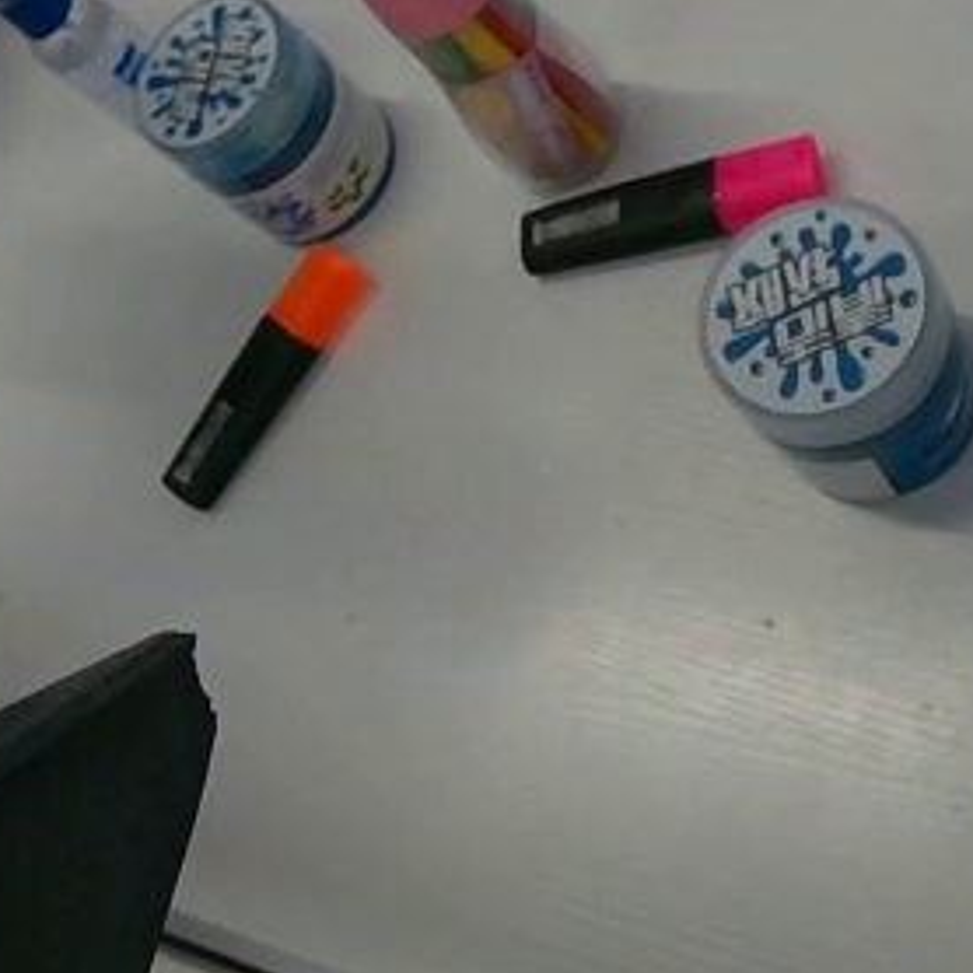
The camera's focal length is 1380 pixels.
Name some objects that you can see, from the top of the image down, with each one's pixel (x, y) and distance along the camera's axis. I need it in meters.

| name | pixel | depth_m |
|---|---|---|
| pink highlighter | [719, 197] | 0.436 |
| orange highlighter | [327, 288] | 0.492 |

